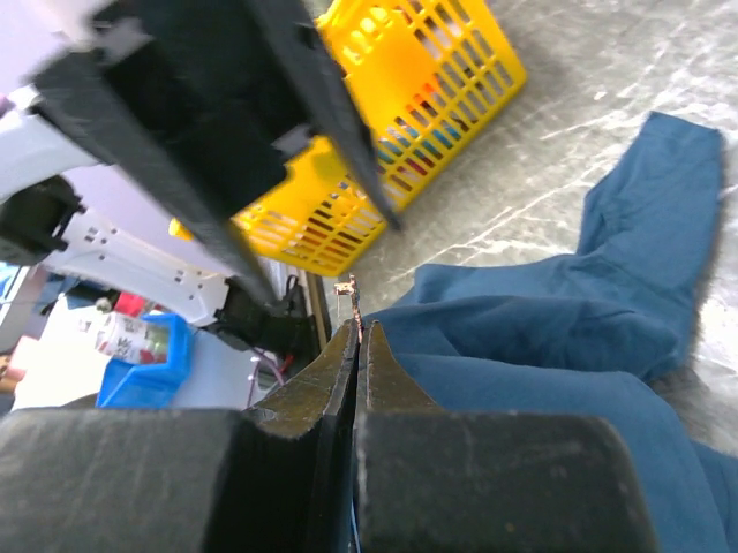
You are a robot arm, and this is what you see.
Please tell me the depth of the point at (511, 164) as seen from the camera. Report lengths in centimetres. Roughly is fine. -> 51 cm
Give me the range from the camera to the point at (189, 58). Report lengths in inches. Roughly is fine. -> 7 in
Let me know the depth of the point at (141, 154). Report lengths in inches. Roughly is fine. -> 7 in
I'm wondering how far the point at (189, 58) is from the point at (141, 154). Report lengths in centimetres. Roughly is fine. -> 5 cm
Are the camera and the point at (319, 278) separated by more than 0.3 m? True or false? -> true
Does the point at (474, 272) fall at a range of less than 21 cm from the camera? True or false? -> false
